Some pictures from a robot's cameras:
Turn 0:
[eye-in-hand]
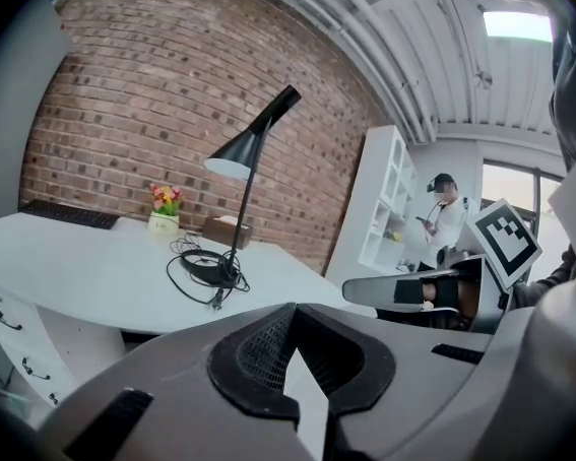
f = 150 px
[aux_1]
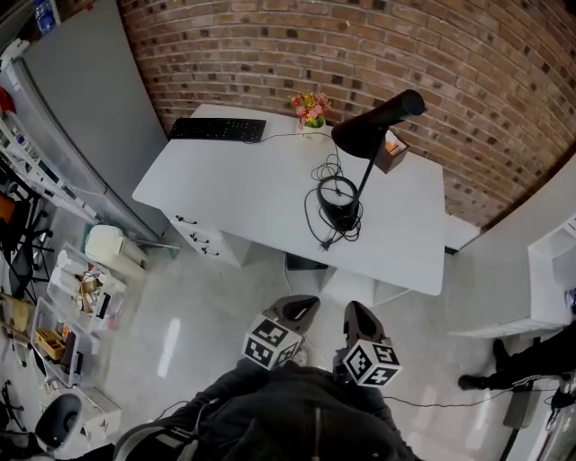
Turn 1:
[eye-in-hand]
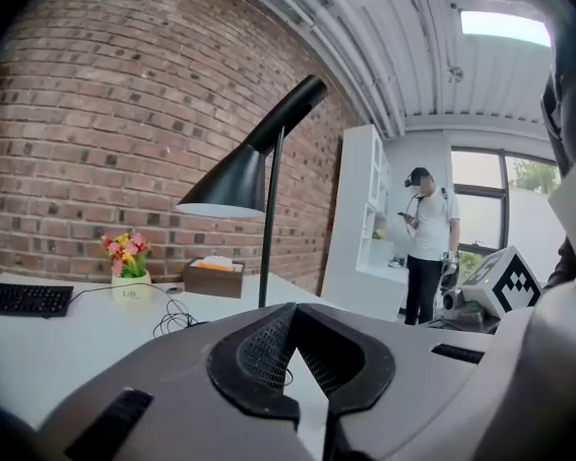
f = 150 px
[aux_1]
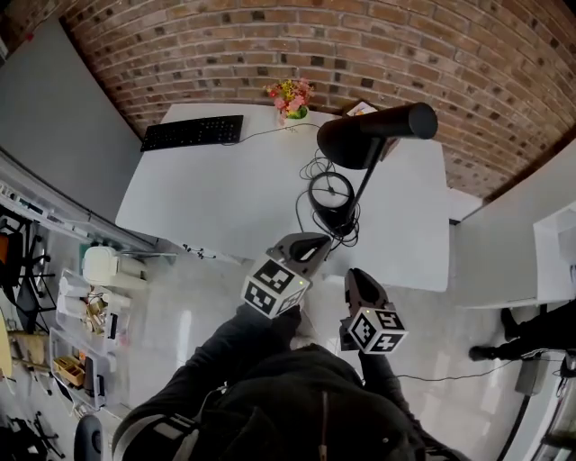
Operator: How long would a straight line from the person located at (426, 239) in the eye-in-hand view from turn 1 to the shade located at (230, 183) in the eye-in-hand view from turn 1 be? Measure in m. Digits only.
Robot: 1.606
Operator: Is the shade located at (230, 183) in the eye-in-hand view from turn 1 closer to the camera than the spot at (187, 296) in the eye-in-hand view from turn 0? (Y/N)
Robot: Y
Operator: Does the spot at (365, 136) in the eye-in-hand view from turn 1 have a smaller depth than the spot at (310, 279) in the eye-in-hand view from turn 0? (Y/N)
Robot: N
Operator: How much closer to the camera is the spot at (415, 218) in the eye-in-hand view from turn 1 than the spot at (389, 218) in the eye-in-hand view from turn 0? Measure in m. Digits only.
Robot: 0.563
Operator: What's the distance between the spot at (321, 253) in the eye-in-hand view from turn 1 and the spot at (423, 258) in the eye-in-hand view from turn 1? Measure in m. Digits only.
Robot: 0.946
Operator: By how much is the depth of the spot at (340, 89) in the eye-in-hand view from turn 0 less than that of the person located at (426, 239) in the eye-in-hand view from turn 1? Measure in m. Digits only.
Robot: 0.156
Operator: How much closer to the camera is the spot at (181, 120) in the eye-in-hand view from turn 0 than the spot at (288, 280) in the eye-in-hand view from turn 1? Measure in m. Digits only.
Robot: 0.452
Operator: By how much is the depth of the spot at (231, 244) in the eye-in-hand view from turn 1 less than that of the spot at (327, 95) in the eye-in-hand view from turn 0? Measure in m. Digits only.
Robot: 0.221
